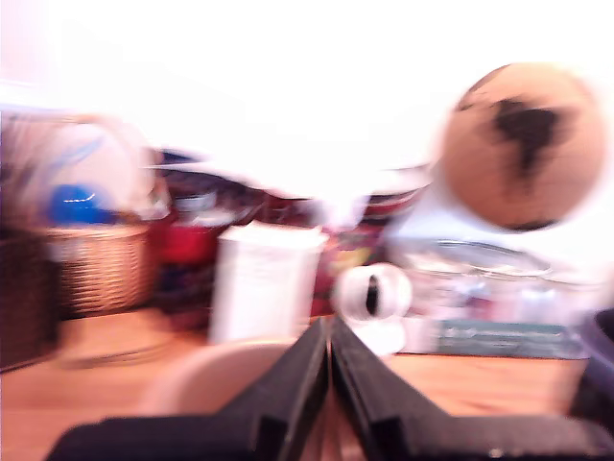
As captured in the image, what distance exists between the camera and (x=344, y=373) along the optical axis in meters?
0.098

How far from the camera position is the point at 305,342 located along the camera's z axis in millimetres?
112

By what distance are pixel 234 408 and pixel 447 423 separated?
42 millimetres

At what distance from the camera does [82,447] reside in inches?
2.14

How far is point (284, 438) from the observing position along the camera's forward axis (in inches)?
2.80

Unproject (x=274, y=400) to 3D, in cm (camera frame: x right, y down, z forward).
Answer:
(-0.7, 3.3, 8.4)

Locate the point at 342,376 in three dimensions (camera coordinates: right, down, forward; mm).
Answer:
(7, 34, 101)

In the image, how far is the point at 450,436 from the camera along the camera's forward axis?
0.054 meters

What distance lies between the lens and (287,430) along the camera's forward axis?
74 millimetres

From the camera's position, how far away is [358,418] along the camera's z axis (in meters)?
0.084

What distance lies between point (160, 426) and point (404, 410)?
1.70 inches

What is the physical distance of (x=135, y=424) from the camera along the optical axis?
58 mm

